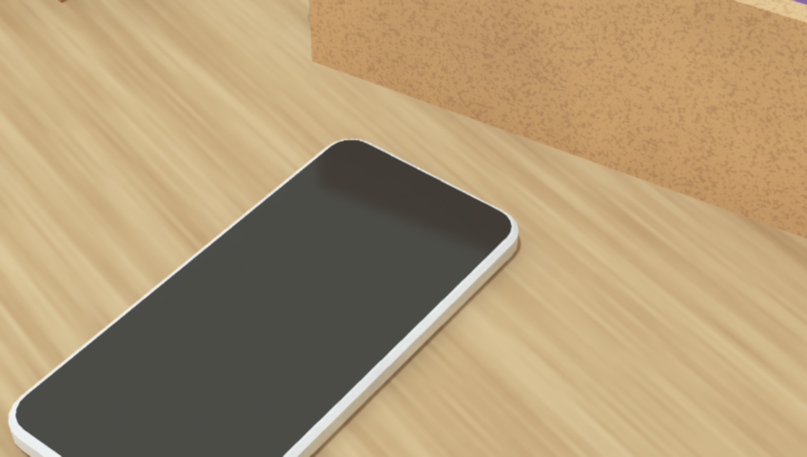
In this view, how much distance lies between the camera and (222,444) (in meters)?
0.382

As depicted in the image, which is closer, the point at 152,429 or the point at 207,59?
the point at 152,429

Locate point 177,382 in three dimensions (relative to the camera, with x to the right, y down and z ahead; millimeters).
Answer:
(-61, 41, 397)

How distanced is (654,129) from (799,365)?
0.086m

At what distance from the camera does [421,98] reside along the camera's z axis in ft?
1.624

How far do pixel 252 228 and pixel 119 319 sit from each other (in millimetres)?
50

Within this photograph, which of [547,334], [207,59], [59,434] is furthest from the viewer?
[207,59]

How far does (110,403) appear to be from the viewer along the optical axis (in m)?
0.391

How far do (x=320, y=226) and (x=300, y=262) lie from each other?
0.052 ft

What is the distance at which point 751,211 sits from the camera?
0.453m

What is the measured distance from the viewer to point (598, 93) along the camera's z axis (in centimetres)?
45.4

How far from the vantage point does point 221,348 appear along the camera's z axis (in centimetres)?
40.5

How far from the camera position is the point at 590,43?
0.444 m

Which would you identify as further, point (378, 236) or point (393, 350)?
point (378, 236)

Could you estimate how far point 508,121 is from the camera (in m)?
0.481

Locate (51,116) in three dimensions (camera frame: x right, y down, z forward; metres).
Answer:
(-0.116, -0.037, 0.489)

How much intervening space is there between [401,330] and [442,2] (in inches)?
4.47
